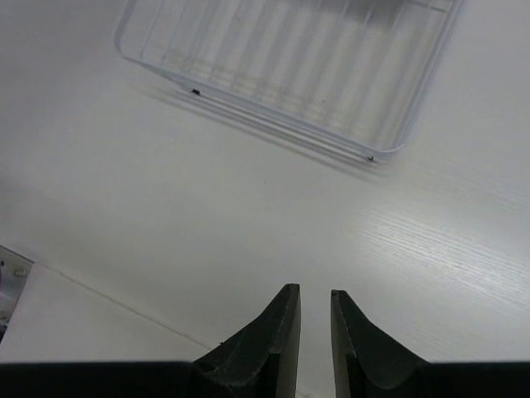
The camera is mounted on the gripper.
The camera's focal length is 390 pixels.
The arm's lateral step to align the jaws with the dish rack @ (x=333, y=72) is 2.3 cm right.
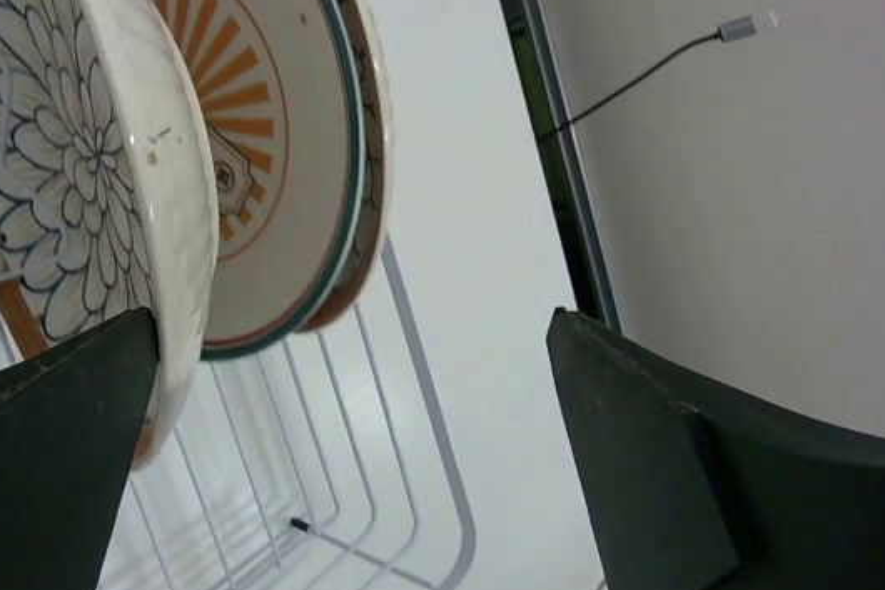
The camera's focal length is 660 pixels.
The arm's lateral step to align the jaws with the dish rack @ (x=301, y=508) is 4.3 cm left.
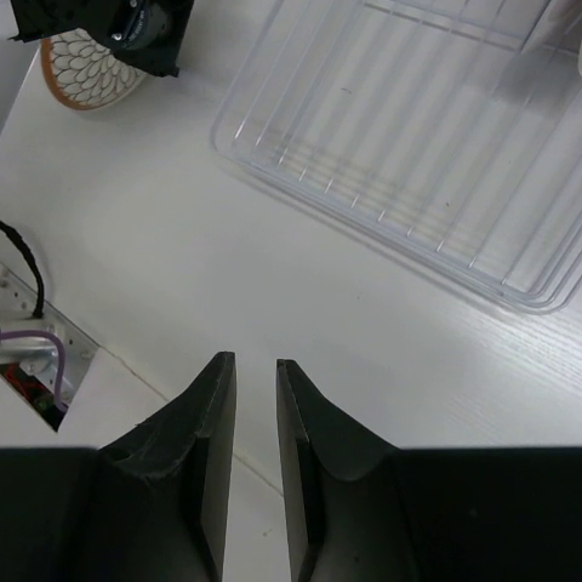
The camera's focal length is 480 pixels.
The arm's lateral step to align the jaws with the dish rack @ (x=466, y=150) is 19.2 cm right.
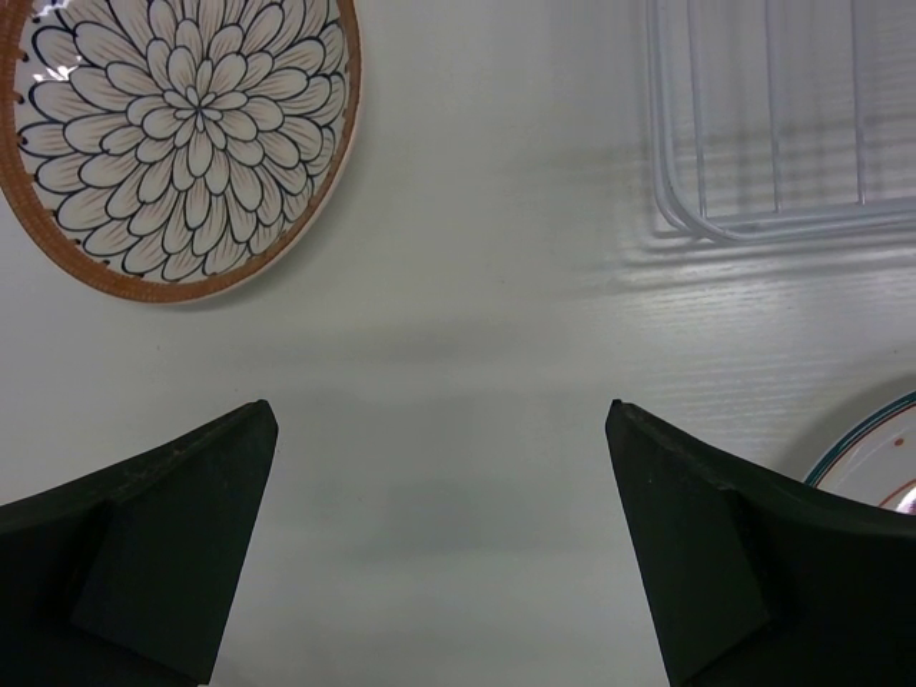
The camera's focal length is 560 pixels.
The arm's lateral step to align the jaws with the white plate @ (x=869, y=468) is 18.2 cm right.
